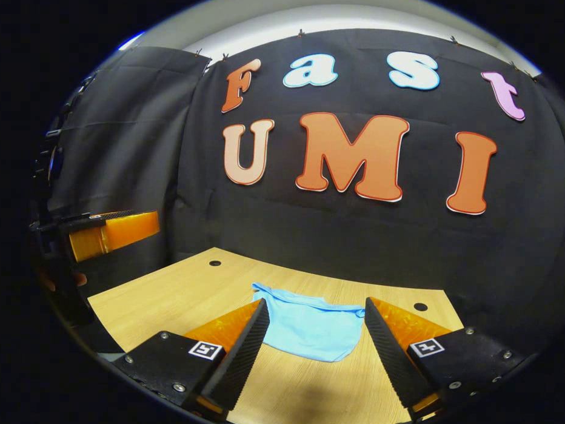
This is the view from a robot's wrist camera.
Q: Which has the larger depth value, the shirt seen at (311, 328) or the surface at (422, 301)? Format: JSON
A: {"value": "surface at (422, 301)"}
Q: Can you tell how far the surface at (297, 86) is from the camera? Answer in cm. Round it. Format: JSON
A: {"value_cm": 62}
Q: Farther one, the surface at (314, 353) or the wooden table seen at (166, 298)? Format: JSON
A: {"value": "wooden table seen at (166, 298)"}
